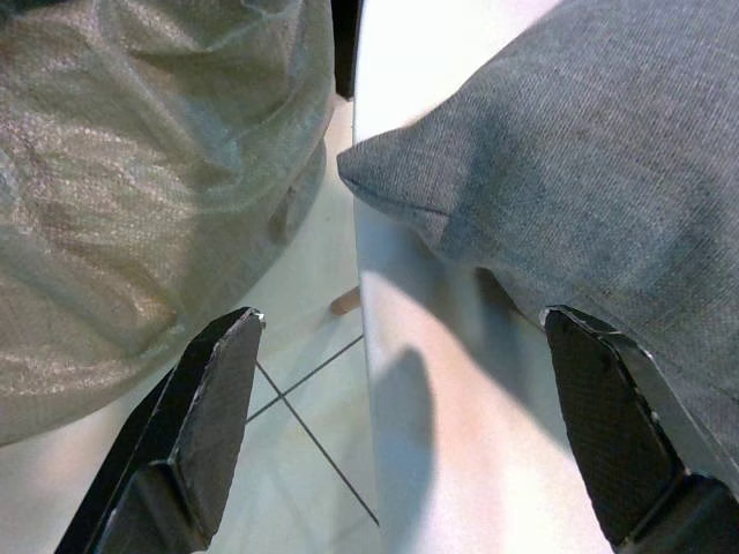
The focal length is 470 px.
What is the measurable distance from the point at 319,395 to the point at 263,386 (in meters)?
0.07

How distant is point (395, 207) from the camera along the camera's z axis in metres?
0.17

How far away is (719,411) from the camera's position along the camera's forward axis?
13.4cm

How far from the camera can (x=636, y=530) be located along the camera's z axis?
0.242ft

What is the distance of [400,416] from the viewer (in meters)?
0.18

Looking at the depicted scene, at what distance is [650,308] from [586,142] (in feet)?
0.16

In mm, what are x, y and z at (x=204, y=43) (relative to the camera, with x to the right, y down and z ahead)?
(-119, -168, 335)

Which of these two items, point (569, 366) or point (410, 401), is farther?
point (410, 401)

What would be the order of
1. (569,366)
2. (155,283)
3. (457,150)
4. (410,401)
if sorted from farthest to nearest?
(155,283) > (410,401) > (457,150) > (569,366)

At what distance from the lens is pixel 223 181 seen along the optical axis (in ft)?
1.22

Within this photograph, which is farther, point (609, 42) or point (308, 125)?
point (308, 125)

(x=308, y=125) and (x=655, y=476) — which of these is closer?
(x=655, y=476)

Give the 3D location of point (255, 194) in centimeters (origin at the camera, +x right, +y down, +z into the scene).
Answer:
(-9.6, -7.0, 39.3)

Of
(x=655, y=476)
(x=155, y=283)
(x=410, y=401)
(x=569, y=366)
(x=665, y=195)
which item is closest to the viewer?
(x=655, y=476)

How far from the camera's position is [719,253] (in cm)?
11.5

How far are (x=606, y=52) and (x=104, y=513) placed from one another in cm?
15.5

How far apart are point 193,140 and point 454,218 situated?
26.4 centimetres

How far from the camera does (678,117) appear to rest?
120 millimetres

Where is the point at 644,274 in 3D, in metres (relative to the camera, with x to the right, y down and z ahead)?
(0.073, -0.001, 0.126)

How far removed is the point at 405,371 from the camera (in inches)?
7.54

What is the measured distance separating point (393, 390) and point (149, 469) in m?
0.13

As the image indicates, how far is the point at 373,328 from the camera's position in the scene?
20.1cm

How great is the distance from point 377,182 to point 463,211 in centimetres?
3.4
